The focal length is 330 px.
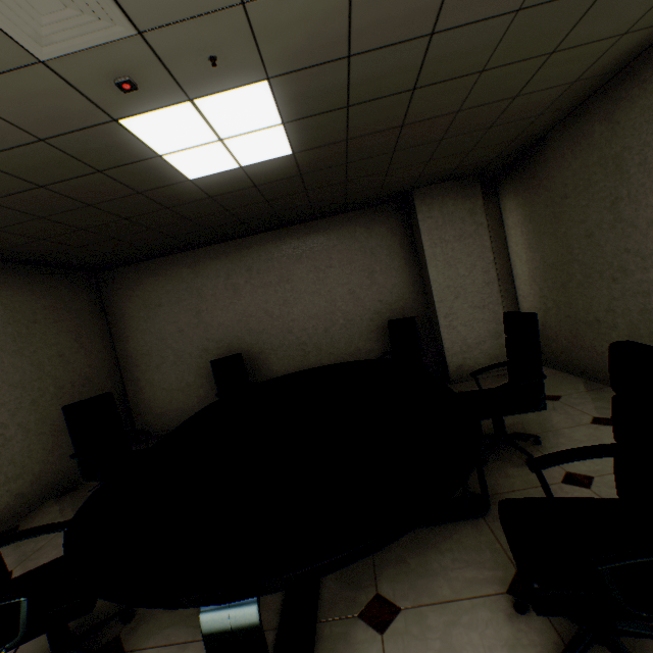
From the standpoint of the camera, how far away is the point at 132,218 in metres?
3.65

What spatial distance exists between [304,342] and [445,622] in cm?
425

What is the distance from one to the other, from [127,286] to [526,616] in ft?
20.8

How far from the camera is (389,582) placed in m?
1.82

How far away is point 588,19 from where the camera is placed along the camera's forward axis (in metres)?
2.09

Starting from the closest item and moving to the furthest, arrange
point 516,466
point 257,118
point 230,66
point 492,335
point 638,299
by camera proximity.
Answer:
point 230,66, point 257,118, point 516,466, point 638,299, point 492,335

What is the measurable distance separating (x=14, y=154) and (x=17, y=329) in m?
2.90

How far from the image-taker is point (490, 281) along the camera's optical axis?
16.1 feet

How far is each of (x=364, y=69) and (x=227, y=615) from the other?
285cm

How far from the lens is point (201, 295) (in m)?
5.57

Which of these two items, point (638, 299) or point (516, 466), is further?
point (638, 299)

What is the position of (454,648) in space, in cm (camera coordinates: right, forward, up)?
(56, 142, -140)

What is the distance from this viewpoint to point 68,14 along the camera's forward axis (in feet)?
4.50

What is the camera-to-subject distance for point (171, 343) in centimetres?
565

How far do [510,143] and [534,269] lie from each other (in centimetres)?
175

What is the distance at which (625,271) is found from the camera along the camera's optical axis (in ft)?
10.4

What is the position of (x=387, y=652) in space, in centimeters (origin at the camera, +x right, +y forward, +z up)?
(27, 147, -146)

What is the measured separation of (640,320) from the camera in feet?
10.3

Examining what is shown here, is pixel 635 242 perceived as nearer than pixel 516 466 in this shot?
No

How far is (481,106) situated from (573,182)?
61.6 inches

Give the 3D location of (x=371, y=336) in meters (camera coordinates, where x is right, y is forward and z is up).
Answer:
(0.76, 5.46, -0.16)

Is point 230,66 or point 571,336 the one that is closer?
point 230,66

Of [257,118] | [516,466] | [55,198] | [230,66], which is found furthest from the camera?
[55,198]
